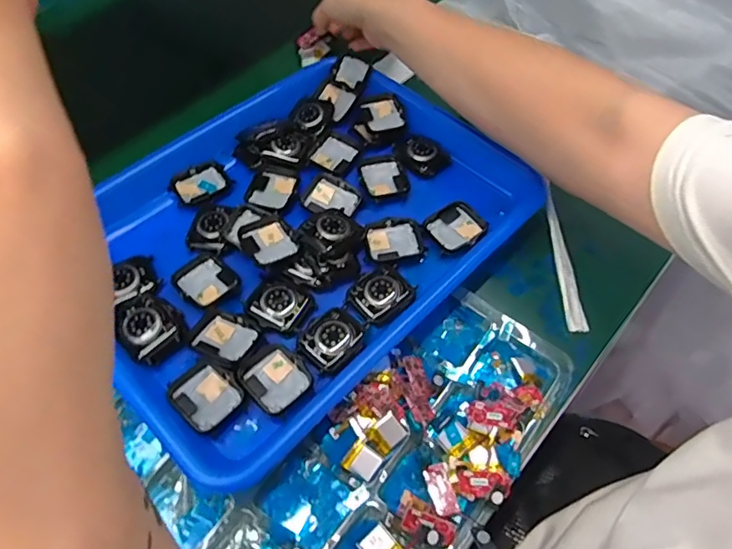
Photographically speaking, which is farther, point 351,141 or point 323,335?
point 351,141

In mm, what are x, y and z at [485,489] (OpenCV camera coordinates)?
(70, 126, 316)

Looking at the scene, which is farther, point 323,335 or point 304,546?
point 323,335

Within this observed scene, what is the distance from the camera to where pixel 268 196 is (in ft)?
1.381

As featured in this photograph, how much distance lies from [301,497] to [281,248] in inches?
6.48

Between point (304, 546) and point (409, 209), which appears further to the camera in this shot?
point (409, 209)

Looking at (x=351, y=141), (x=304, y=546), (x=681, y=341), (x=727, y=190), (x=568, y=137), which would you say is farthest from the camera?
(x=681, y=341)

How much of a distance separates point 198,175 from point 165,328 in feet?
0.475

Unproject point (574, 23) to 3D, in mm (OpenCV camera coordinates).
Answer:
(181, -218, 468)

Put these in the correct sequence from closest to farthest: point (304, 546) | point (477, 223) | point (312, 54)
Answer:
1. point (304, 546)
2. point (477, 223)
3. point (312, 54)

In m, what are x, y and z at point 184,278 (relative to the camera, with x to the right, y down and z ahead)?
(-0.128, 0.003, 0.380)

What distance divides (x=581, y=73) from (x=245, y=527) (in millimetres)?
344

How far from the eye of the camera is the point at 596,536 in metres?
0.370

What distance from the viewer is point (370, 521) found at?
0.319 m

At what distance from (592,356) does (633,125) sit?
15.4 centimetres

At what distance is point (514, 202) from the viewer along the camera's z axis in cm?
42.4

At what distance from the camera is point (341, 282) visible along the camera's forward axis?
1.252 feet

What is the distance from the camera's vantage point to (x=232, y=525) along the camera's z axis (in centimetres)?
31.3

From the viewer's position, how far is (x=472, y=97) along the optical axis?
0.389 m

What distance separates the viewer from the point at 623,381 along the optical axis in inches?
30.73

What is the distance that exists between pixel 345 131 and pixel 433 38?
0.103 metres

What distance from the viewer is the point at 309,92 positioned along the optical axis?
48.1 centimetres

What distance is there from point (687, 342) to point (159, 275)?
613 millimetres
